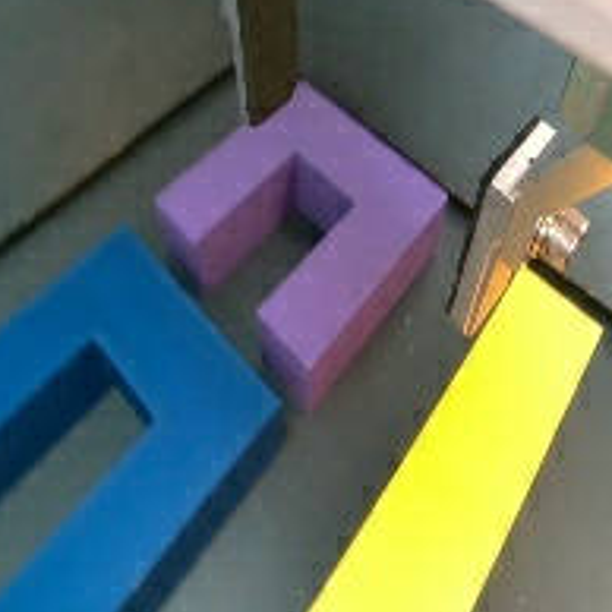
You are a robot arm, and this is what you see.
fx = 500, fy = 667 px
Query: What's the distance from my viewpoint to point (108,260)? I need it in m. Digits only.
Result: 0.214
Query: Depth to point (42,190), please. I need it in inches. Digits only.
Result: 10.1
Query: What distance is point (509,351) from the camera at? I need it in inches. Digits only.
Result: 7.4
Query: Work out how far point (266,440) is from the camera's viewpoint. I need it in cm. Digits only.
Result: 19.1
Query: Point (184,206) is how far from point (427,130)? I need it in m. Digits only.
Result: 0.137
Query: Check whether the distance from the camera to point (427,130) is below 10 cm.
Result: nope
